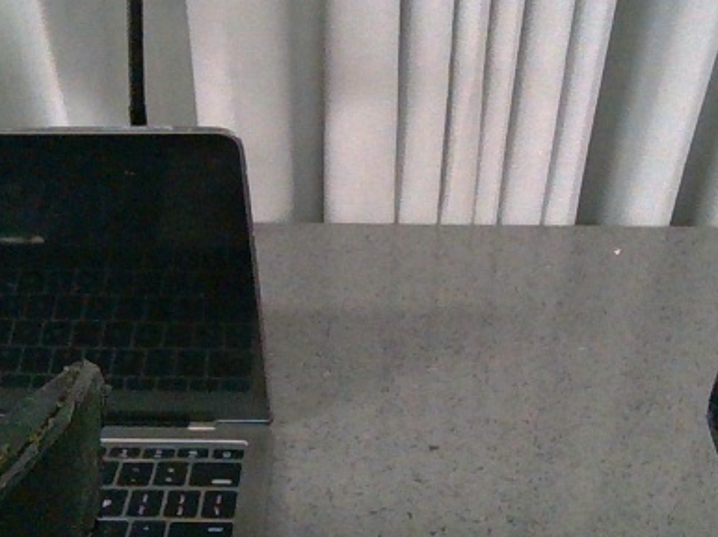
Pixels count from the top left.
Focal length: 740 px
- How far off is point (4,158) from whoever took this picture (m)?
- Maybe 0.293 m.
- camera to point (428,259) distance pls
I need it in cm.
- Roughly 59.4 cm from the viewpoint.
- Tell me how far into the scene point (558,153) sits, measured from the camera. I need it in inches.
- Roughly 23.7 in from the viewpoint.
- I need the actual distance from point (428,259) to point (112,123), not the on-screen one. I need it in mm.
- I get 280 mm.
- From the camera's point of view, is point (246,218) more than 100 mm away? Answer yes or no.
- yes
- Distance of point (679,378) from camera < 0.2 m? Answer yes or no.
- no
